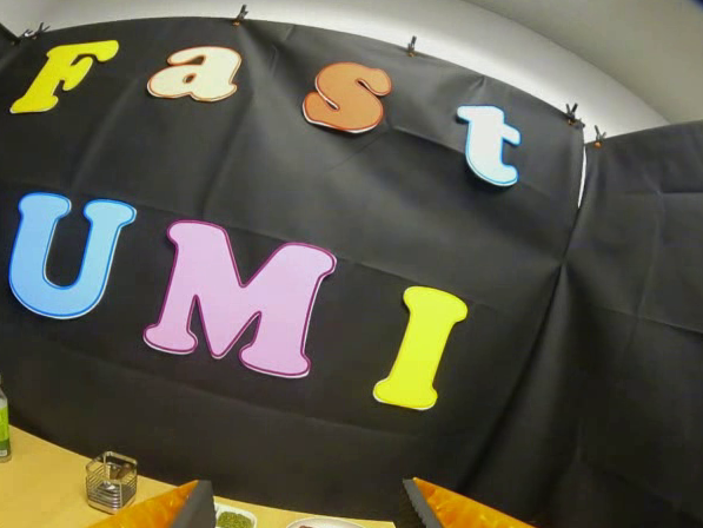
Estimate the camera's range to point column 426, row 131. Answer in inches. 36.5 inches
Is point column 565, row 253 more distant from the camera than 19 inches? yep
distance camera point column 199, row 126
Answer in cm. 81.2 centimeters
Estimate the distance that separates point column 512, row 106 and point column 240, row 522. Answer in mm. 1377 millimeters
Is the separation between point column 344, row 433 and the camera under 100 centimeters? yep
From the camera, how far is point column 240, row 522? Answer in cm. 52.1 centimeters
